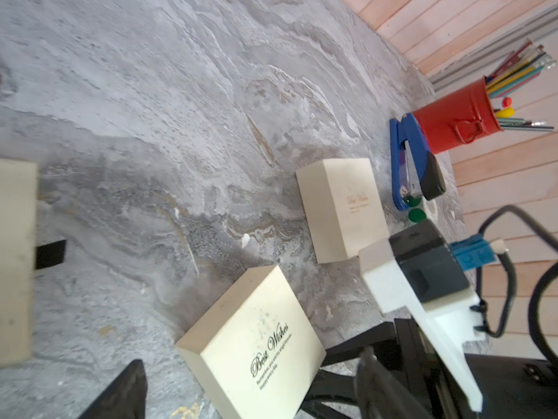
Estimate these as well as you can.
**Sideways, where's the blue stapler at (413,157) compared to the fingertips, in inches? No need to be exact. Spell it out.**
ten inches to the right

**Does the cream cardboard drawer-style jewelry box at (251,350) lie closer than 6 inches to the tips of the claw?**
yes

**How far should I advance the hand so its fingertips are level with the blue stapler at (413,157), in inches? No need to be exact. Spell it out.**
thirteen inches

